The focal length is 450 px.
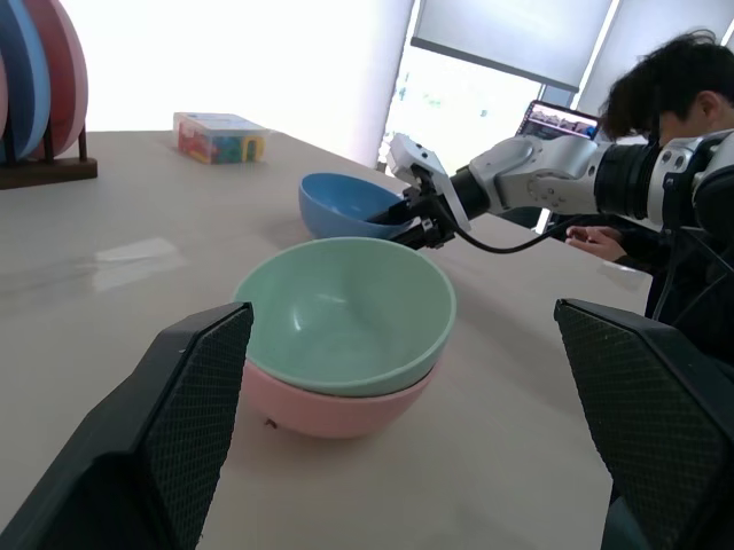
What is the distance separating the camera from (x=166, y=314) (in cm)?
34.4

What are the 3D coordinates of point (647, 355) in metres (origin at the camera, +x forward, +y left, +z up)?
(0.070, -0.043, -0.012)

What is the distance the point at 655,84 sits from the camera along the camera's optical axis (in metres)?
0.839

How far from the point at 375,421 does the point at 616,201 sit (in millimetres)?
274

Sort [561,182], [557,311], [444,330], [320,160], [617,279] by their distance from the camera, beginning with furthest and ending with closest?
[320,160] → [617,279] → [561,182] → [444,330] → [557,311]

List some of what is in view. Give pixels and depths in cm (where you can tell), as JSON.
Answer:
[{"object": "small colourful box", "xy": [221, 135], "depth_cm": 67.9}, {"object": "small round mint-green plastic bowl", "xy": [345, 316], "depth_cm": 31.8}, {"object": "small round sky-blue plastic bowl", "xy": [345, 204]}, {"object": "beige tabletop", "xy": [103, 276], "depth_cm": 37.0}, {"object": "person", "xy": [654, 103], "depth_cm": 83.3}]

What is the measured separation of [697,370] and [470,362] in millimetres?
308

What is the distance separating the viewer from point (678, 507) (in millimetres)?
65

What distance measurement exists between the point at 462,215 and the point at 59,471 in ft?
1.348

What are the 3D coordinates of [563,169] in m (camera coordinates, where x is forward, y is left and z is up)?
(0.387, -0.167, 0.094)

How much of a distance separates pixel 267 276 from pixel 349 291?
0.059 meters

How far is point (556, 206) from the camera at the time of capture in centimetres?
41.0

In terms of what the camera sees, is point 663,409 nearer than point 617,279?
Yes

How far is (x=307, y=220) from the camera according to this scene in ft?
1.535

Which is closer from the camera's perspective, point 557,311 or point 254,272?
point 557,311

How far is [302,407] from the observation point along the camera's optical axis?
0.217 meters

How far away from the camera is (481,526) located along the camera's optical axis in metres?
0.236

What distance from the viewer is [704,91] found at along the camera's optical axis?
77.9 cm
